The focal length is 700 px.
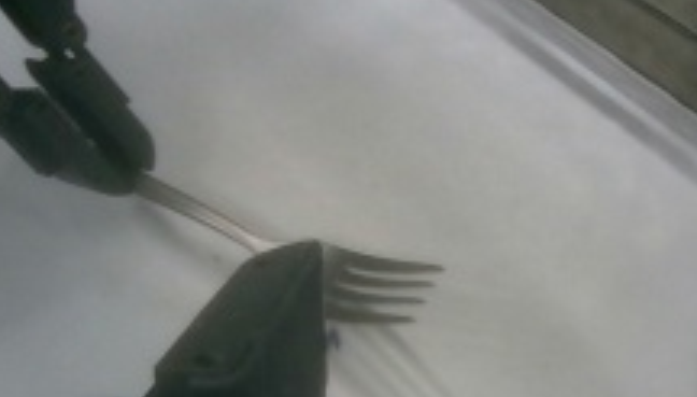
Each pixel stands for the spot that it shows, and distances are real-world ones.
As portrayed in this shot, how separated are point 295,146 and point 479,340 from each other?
0.10 m

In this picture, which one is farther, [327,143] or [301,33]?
[301,33]

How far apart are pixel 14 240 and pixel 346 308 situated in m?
0.12

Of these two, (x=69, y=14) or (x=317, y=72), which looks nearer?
(x=69, y=14)

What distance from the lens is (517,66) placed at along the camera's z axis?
0.27m

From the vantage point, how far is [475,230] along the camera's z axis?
229mm

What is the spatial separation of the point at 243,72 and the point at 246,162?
0.152 ft

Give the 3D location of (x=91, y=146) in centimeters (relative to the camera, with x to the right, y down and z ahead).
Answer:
(-7.8, -1.6, 23.3)

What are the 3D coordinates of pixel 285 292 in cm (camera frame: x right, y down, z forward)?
(-0.7, 1.1, 8.4)

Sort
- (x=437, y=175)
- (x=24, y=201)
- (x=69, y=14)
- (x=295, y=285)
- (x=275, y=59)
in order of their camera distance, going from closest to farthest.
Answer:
(x=295, y=285), (x=69, y=14), (x=437, y=175), (x=24, y=201), (x=275, y=59)

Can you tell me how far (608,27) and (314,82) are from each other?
114 mm

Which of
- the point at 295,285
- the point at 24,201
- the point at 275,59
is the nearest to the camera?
the point at 295,285

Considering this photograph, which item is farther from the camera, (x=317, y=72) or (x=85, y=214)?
(x=317, y=72)

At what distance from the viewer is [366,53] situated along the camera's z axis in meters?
0.29

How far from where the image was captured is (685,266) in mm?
208

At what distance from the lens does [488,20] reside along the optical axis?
28.5 centimetres

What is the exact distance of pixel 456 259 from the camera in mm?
225

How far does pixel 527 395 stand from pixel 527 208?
2.58 inches

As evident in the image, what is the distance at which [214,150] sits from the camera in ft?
0.88

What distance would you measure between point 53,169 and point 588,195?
169mm

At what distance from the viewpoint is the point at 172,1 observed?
1.056 ft

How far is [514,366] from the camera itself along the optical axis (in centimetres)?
20.0

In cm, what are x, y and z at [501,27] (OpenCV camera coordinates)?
(6.2, -6.9, 28.2)
